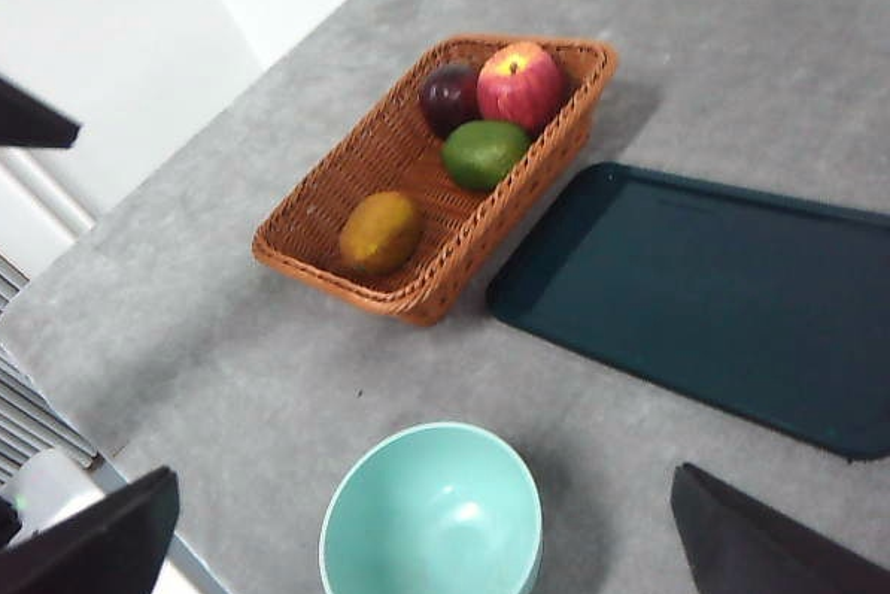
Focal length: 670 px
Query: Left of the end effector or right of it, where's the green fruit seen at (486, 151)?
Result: The answer is right.
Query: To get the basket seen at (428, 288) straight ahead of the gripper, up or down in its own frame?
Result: In the gripper frame, the vertical direction toward the basket seen at (428, 288) is down.
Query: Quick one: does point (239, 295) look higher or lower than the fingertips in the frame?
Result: Point (239, 295) is higher in the frame.
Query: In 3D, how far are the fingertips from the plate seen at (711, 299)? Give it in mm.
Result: The fingertips are 353mm from the plate seen at (711, 299).
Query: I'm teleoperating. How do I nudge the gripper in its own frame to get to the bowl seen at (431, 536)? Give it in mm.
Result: The TCP reaches the bowl seen at (431, 536) after a tool-frame translation of 3mm right, 184mm down and 216mm forward.
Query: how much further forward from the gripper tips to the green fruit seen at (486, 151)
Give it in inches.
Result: The green fruit seen at (486, 151) is 16.3in ahead.
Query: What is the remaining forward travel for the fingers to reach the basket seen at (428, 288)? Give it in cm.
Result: Estimated 31.6cm.
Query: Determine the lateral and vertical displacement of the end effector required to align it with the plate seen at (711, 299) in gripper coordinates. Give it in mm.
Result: The alignment correction needed for the plate seen at (711, 299) in the gripper's own frame is 180mm right and 66mm down.
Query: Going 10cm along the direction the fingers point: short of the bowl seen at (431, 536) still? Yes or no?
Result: yes
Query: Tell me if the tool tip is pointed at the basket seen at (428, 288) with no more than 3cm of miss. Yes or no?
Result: no
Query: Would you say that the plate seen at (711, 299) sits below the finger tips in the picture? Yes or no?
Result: No.
